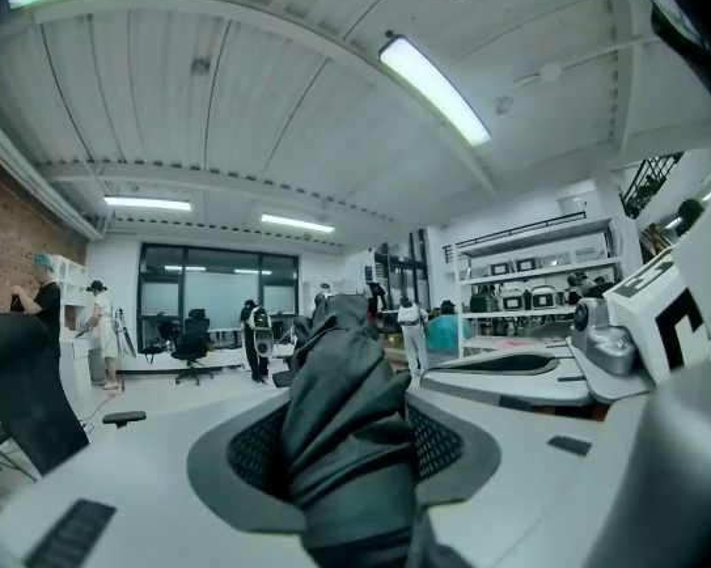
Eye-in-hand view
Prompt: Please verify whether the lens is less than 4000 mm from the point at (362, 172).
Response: yes

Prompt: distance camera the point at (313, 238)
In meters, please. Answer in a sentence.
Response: The point at (313, 238) is at a depth of 4.814 m.

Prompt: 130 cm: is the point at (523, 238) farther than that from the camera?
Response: yes

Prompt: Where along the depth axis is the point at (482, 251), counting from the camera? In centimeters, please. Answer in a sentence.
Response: The point at (482, 251) is at a depth of 259.1 cm.

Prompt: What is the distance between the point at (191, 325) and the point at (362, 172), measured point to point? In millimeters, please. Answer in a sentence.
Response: The actual distance between the point at (191, 325) and the point at (362, 172) is close to 3622 mm.

